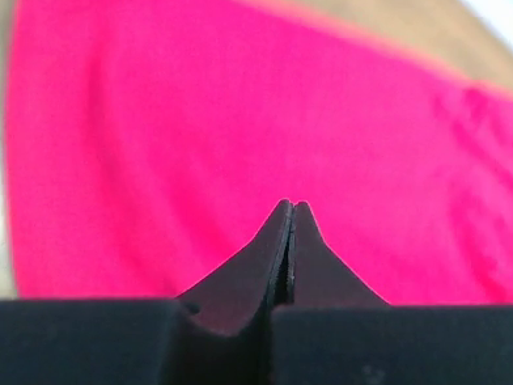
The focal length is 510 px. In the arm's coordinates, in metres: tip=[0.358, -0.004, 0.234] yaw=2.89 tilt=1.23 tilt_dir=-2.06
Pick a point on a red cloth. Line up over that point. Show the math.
Red cloth: pixel (177, 104)
Where the gripper would land: (116, 258)
Offset right in the picture ≈ 0.028 m
Offset up in the picture ≈ 0.106 m
Picture right, in the arm's axes = (cos(yaw), sin(yaw)) = (cos(2.89), sin(2.89)) = (-0.969, 0.249)
Picture up, in the arm's axes = (-sin(yaw), cos(yaw)) = (-0.249, -0.969)
Move = offset right × picture right + offset up × picture up = 0.028 × (-0.969, 0.249) + 0.106 × (-0.249, -0.969) = (-0.054, -0.096) m
Target = tip + move = (0.358, -0.004) + (-0.054, -0.096) = (0.304, -0.100) m
Distance to move = √((-0.054)² + (-0.096)²) = 0.110 m
Lined up to begin with (within 0.02 m)? 0.110 ≥ 0.02, so no
